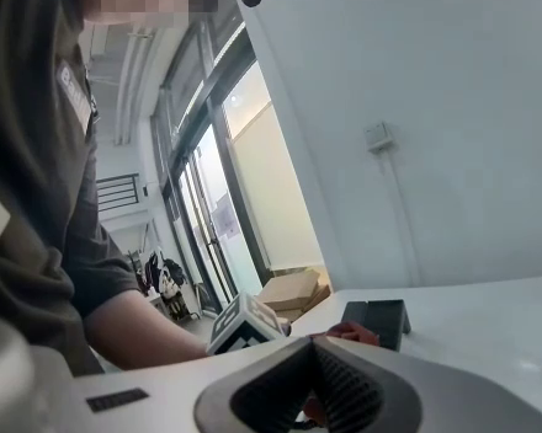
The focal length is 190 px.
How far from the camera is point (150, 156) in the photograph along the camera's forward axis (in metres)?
3.319

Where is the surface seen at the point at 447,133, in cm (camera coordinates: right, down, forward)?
(48.3, -26.4, 37.4)

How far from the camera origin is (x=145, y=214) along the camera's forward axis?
11.939 ft

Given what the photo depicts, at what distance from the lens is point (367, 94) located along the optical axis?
0.535 metres

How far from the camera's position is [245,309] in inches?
6.85

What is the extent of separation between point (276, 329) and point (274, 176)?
1213 millimetres

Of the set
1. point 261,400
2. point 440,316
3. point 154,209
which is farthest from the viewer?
point 154,209

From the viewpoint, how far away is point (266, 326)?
0.173 m

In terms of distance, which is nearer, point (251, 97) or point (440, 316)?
point (440, 316)

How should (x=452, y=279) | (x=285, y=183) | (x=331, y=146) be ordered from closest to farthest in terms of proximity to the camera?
(x=452, y=279) < (x=331, y=146) < (x=285, y=183)

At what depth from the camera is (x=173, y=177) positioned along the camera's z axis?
2.676 m

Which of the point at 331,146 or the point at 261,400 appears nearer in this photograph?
the point at 261,400

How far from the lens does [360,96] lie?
1.820 feet

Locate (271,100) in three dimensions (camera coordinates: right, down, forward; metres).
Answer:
(-0.013, -0.546, 0.830)

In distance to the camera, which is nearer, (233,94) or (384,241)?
(384,241)

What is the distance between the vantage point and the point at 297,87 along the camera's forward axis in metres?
0.736

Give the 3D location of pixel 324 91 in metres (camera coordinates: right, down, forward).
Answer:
(0.187, -0.492, 0.650)

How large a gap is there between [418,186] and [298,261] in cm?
96.9

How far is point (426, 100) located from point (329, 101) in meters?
0.344

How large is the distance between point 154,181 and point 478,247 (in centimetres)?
408.8

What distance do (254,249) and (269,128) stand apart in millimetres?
957

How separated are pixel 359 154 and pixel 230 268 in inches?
71.43

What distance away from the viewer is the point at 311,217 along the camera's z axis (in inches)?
30.15
